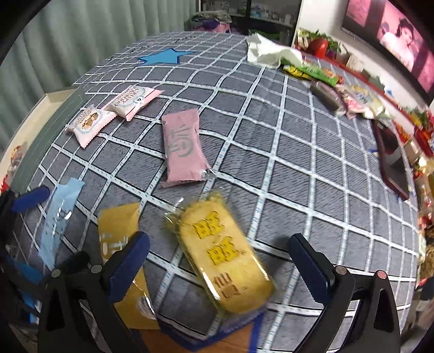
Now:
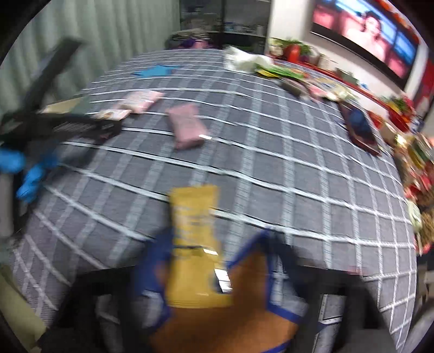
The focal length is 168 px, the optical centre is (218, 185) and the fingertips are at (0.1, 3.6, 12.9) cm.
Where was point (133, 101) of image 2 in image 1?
[122, 102]
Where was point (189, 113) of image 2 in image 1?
[189, 126]
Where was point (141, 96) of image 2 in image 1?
[134, 94]
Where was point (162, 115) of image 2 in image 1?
[155, 123]
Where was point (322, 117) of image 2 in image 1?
[356, 143]
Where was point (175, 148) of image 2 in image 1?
[160, 183]
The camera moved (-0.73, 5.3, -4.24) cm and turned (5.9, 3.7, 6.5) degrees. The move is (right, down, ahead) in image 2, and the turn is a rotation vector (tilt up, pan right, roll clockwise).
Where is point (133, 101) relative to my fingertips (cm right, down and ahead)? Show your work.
Same point in image 1: (122, 102)
Lens distortion: too large to triangulate
Estimated depth: about 19.4 cm
Right of the camera: about -12.1 cm
Down from the camera: about -11.9 cm
From the fingertips = (right, down, depth) - fingertips = (-12.1, -11.9, 19.4) - (0.1, 3.6, 12.9) = (-12.2, -15.5, 6.5) cm
Between the fingers? no
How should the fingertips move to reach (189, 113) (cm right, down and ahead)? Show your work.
Same point in image 1: (189, 126)
Lens distortion: too large to triangulate
Estimated depth: about 18.5 cm
Right of the camera: about -3.4 cm
Down from the camera: about -8.6 cm
From the fingertips = (right, down, depth) - fingertips = (-3.4, -8.6, 18.5) - (0.1, 3.6, 12.9) = (-3.5, -12.2, 5.6) cm
Between the fingers? no
